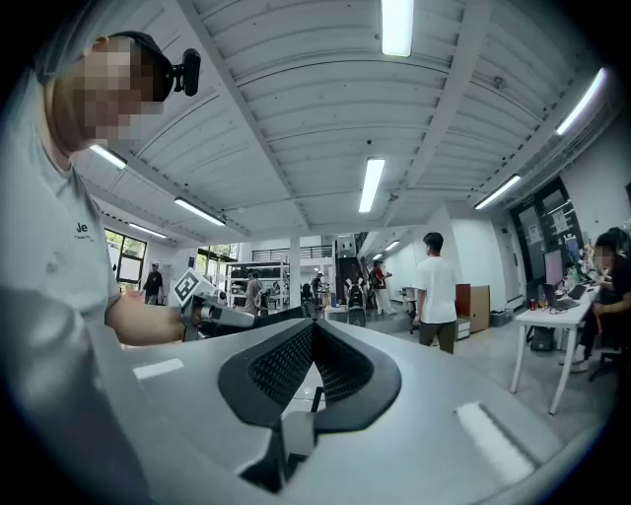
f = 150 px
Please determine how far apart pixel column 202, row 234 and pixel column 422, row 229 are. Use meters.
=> Around 6.96 m.
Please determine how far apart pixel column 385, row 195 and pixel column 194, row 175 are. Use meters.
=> Around 3.47 m.
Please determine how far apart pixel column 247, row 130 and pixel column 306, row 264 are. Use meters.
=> Around 4.21 m.
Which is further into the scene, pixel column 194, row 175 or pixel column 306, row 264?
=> Farther: pixel column 306, row 264
